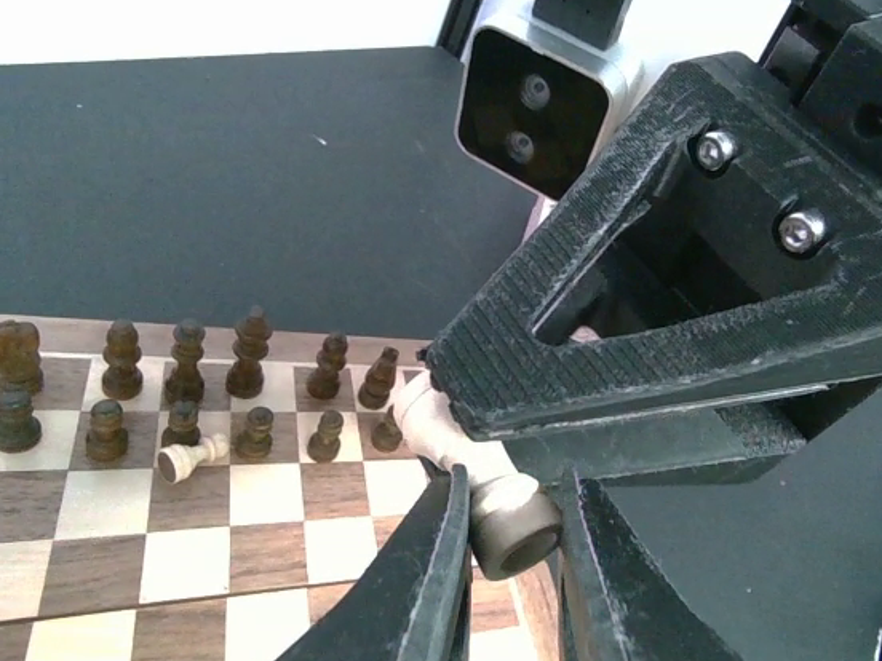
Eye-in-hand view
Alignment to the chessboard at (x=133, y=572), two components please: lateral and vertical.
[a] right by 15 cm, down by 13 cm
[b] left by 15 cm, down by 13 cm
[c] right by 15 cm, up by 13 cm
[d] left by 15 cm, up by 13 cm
[b] left by 15 cm, down by 13 cm
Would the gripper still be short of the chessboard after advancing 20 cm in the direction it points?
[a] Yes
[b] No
[b] No
